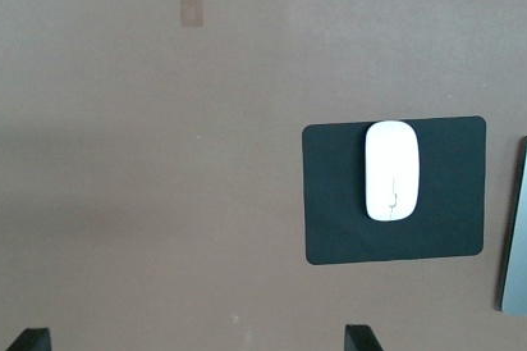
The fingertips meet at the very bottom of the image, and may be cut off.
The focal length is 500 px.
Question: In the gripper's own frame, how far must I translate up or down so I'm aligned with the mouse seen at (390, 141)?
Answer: Up by 1.4 in

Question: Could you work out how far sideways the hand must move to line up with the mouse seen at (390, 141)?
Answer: Right by 7.2 in

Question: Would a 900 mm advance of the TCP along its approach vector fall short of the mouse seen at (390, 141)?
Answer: No

